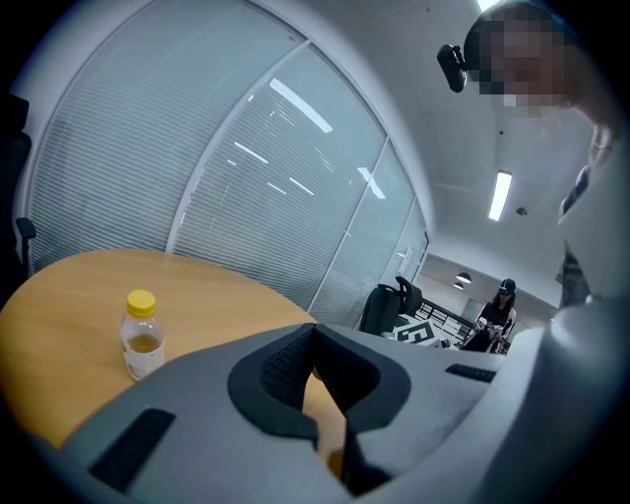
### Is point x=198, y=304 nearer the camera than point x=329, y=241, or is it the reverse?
point x=198, y=304

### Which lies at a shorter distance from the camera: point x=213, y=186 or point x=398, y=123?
point x=213, y=186

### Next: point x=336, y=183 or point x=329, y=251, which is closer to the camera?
point x=336, y=183

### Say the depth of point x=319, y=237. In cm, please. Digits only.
116.6

